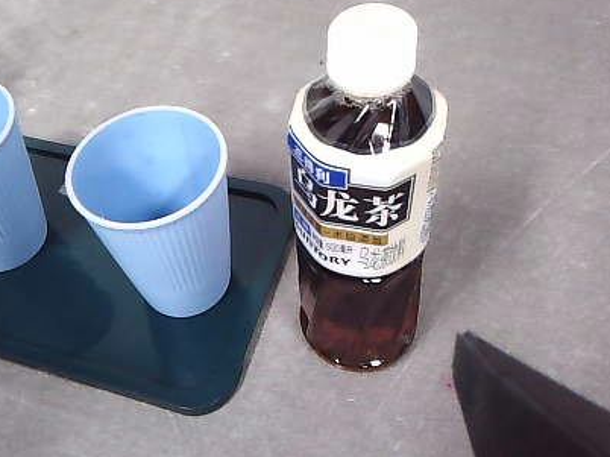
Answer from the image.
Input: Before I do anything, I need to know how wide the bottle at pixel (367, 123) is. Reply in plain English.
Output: The physical width of the bottle at pixel (367, 123) comes out to 5.6cm.
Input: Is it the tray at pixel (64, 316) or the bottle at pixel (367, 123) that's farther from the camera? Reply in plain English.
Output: Between the tray at pixel (64, 316) and the bottle at pixel (367, 123), the one lying at greater depth is the tray.
